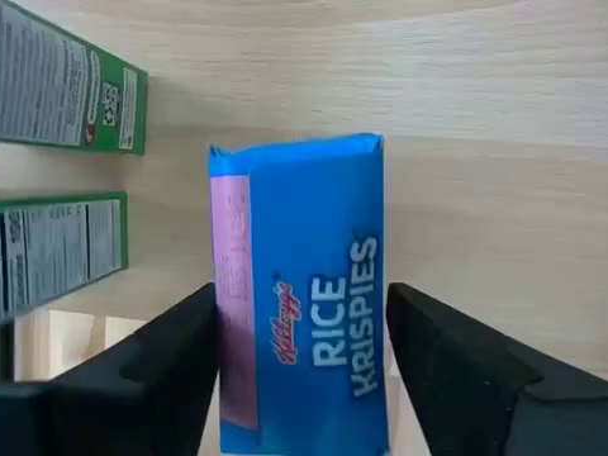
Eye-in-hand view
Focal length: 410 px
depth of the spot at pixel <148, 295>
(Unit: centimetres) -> 21.6 cm from the camera.
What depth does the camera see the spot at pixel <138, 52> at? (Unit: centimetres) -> Somewhere near 20.5 cm.
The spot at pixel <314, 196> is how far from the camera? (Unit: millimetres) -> About 80 mm from the camera.
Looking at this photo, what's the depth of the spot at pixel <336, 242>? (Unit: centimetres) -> 8.1 cm.
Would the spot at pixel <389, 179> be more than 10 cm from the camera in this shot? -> yep
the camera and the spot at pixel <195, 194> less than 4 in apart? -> nope
